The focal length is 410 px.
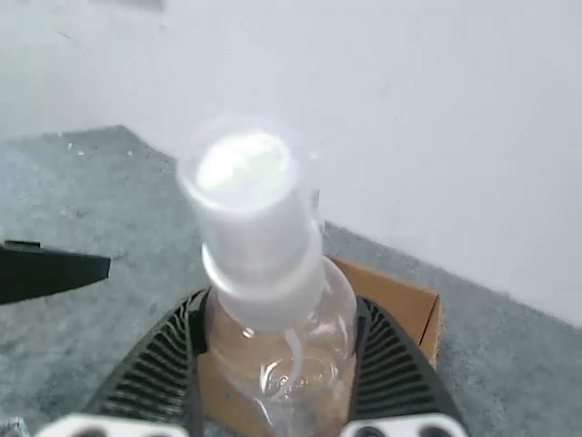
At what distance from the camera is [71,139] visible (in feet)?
2.22

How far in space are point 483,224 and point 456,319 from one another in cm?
12.6

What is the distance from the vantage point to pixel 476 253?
50.6 cm

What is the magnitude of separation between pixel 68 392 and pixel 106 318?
77mm

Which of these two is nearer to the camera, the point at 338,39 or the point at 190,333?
the point at 190,333

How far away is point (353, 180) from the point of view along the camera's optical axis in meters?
0.56

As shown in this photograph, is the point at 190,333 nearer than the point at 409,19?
Yes

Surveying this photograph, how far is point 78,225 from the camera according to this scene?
1.556 ft

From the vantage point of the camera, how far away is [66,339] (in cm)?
31.5

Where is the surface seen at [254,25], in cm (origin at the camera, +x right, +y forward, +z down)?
(-6.0, 54.4, -25.6)

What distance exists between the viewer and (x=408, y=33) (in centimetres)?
44.7

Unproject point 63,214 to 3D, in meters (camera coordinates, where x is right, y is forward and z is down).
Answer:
(-0.281, 0.490, -0.007)

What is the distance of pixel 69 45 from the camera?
2.561ft

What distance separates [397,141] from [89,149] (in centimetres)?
48.4

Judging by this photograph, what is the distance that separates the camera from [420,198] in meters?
0.52

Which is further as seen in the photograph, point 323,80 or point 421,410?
point 323,80

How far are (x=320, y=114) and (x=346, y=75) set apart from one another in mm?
62

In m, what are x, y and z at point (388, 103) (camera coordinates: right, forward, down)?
(0.106, 0.487, -0.138)

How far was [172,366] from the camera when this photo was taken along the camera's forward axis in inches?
3.67

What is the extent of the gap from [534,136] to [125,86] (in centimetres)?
65.6

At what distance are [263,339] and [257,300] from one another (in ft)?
0.06
